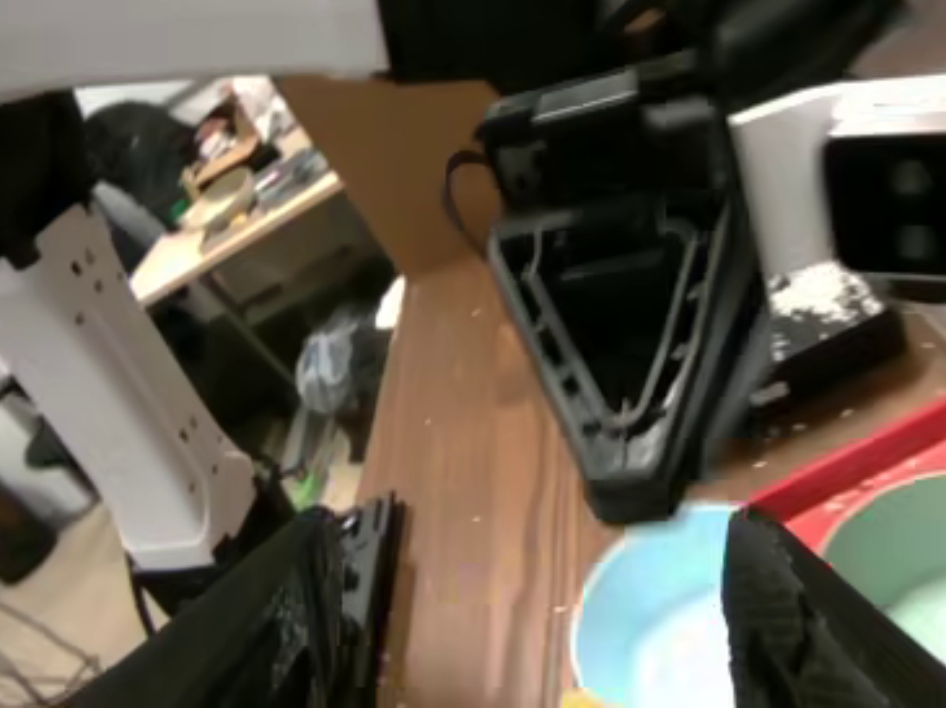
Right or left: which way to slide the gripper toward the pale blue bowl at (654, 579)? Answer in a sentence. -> The answer is right.
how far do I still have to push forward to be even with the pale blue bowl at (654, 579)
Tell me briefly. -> 0.259 metres forward.
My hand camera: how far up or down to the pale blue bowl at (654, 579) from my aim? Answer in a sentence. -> Offset is 0.277 metres down.
